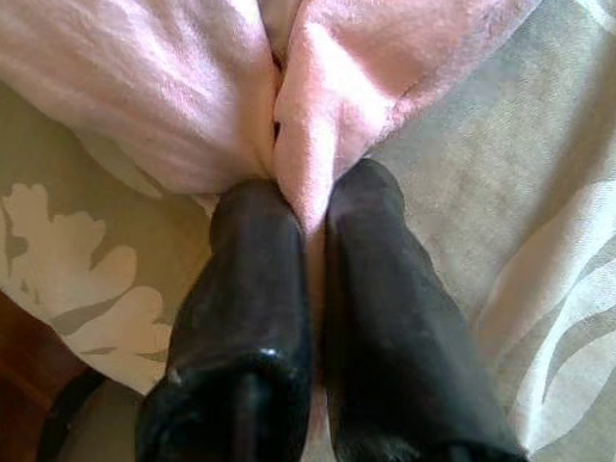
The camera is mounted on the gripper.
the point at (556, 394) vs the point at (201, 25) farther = The point at (556, 394).
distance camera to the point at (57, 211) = 4.1in.
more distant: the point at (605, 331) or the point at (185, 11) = The point at (605, 331).
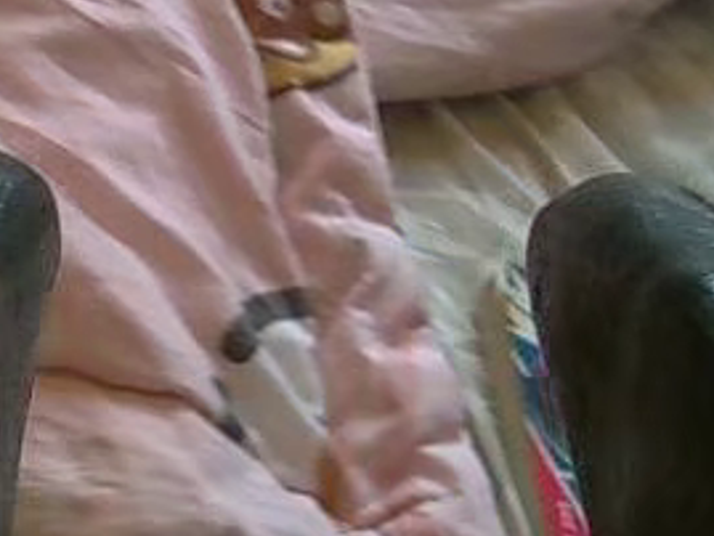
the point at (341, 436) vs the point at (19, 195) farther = The point at (341, 436).
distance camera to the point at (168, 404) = 10.8in.
